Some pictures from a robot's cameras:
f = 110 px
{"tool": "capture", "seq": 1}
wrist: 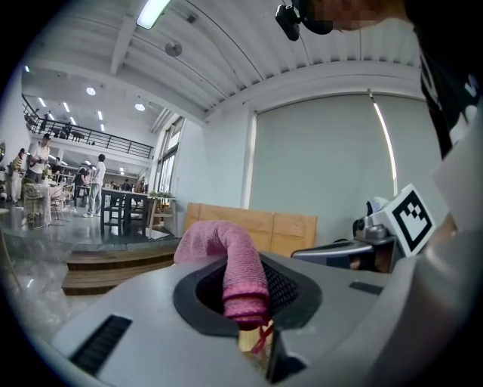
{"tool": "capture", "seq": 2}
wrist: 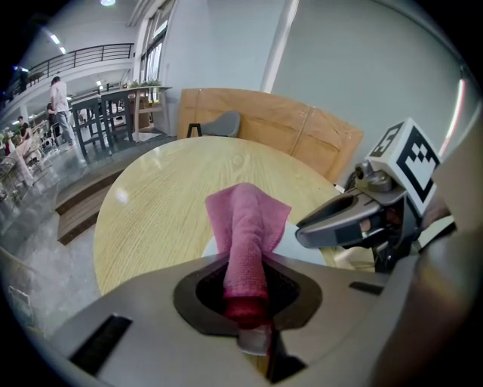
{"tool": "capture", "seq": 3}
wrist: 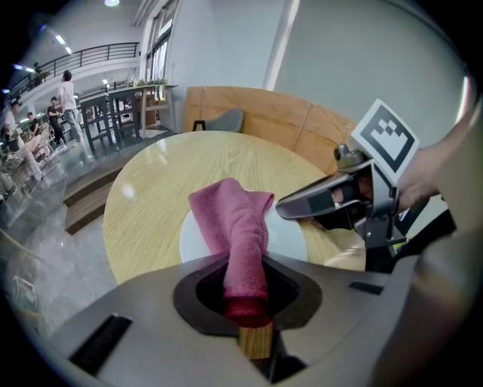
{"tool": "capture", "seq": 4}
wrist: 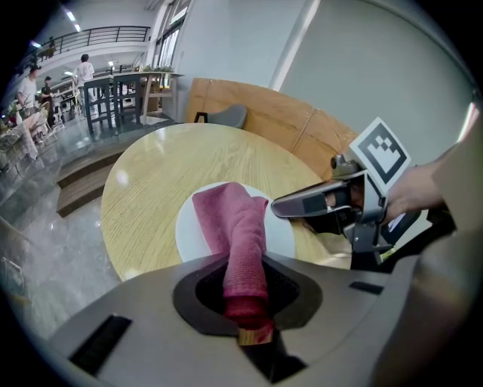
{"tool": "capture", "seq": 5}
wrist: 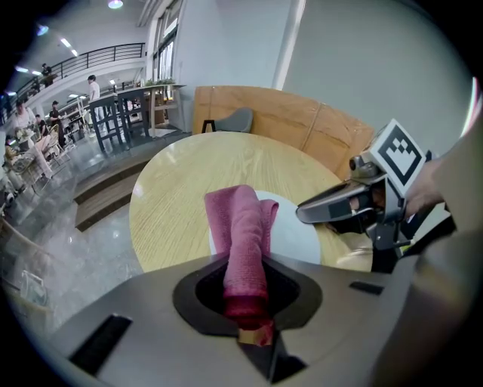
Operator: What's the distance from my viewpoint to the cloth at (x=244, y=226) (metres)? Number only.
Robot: 0.11
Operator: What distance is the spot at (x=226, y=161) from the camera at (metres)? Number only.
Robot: 0.27
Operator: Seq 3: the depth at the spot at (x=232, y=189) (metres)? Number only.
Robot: 0.14
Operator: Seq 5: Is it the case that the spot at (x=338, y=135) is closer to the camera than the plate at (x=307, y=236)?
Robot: No
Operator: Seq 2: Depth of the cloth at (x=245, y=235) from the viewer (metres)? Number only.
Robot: 0.10
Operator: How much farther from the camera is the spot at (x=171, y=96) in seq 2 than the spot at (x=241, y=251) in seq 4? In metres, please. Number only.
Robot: 1.26
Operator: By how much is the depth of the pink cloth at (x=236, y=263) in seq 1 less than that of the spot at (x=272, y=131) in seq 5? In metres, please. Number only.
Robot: 0.84
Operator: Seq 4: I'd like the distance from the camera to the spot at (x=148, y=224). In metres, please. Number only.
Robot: 0.11
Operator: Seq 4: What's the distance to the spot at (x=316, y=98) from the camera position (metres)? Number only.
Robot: 0.71
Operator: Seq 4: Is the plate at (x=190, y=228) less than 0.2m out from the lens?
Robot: Yes
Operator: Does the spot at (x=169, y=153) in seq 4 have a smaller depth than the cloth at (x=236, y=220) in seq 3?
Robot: No
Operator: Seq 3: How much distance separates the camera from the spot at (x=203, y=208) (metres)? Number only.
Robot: 0.13
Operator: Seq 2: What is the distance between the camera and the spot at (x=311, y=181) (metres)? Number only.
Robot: 0.32
